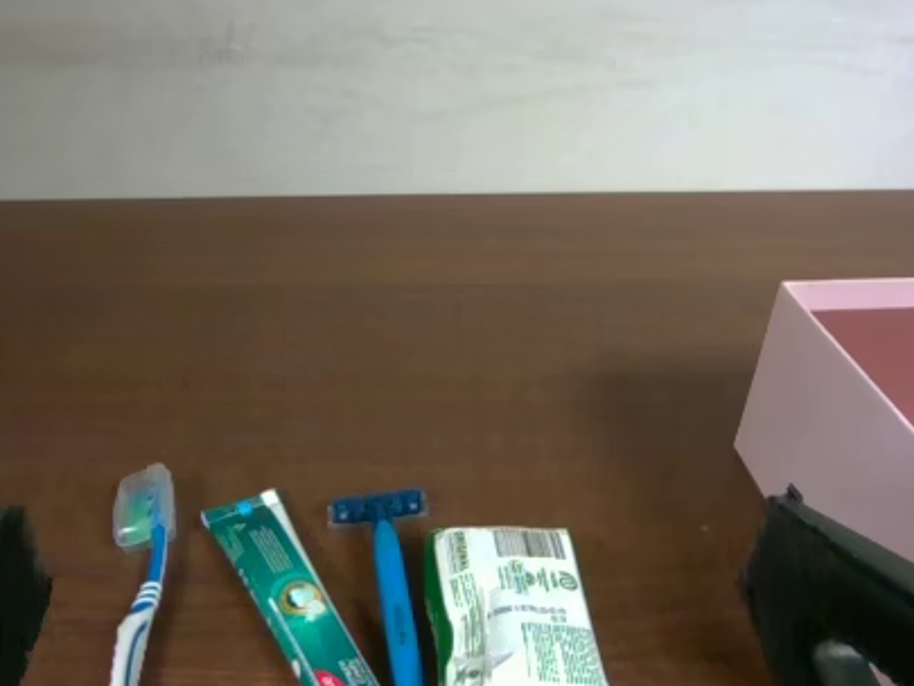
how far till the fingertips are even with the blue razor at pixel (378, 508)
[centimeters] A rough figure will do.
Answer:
17 centimeters
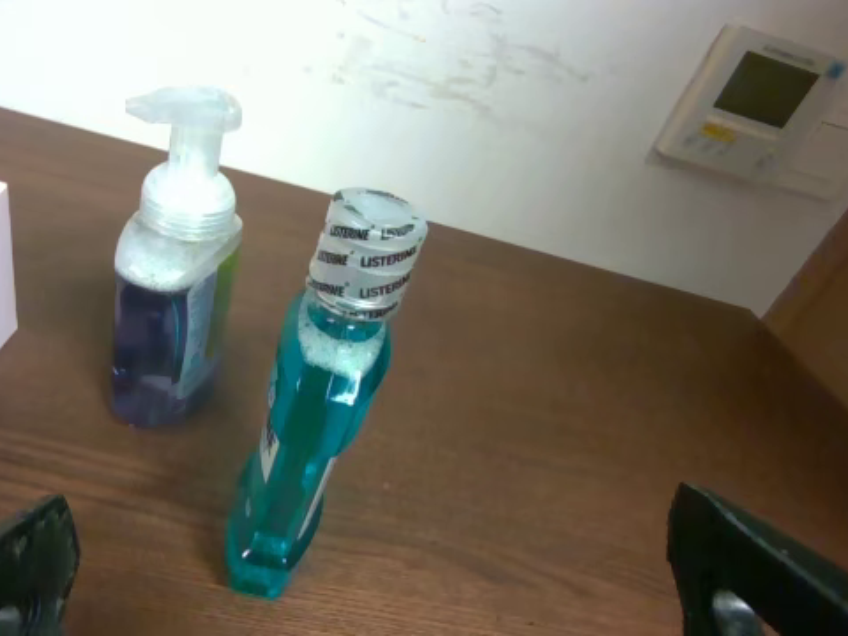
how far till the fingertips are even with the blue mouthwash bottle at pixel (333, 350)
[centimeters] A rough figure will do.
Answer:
9 centimeters
